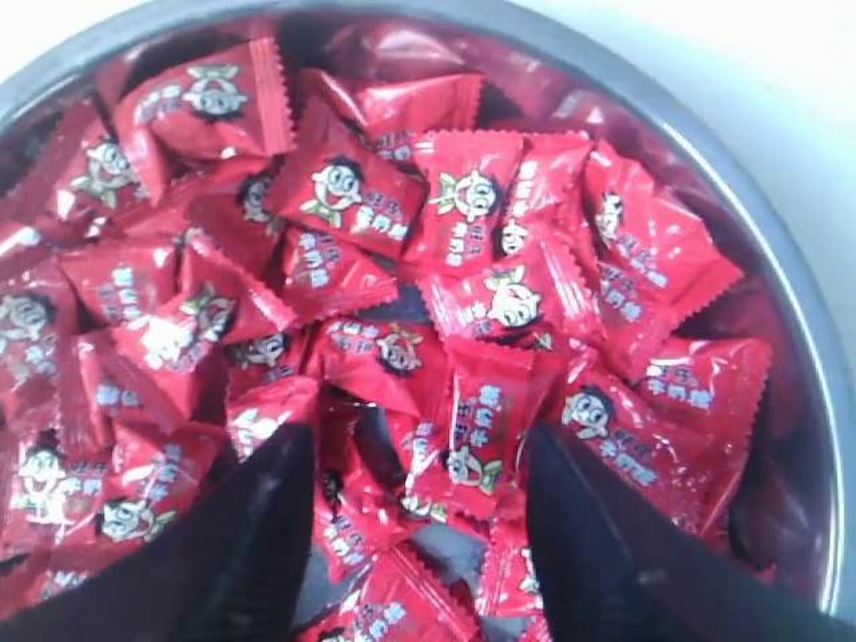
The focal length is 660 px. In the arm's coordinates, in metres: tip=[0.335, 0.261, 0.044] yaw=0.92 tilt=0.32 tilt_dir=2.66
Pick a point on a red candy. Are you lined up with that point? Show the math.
Red candy: at (216, 107)
Where the gripper would land: (430, 413)
Offset right in the picture ≈ -0.048 m
Offset up in the picture ≈ 0.070 m
Picture right, in the arm's axes = (cos(yaw), sin(yaw)) = (cos(0.92), sin(0.92)) = (0.606, 0.796)
Picture up, in the arm's axes = (-sin(yaw), cos(yaw)) = (-0.796, 0.606)
Move = offset right · picture right + offset up · picture up = -0.048 · (0.606, 0.796) + 0.070 · (-0.796, 0.606) = (-0.085, 0.004) m
New position = tip + move = (0.335, 0.261) + (-0.085, 0.004) = (0.250, 0.265) m
Distance to move = √((-0.085)² + 0.004²) = 0.085 m
Lined up (within 0.02 m)? 0.085 ≥ 0.02, so no
